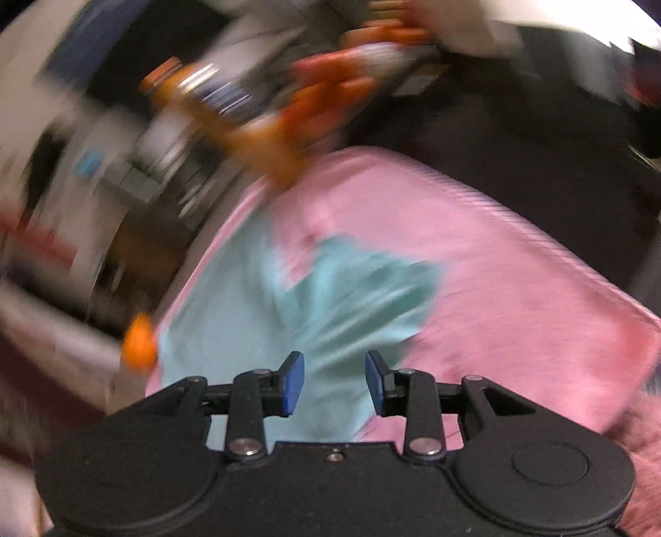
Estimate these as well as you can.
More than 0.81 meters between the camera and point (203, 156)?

Yes

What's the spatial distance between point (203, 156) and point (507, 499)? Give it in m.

Approximately 2.410 meters.

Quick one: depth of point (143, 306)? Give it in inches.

Around 90.1 inches.

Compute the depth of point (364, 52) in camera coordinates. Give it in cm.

The camera is 32.2 centimeters from point (364, 52).

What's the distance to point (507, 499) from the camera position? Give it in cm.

Roughly 3.7 centimeters.

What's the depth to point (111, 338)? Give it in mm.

Maybe 3144 millimeters.

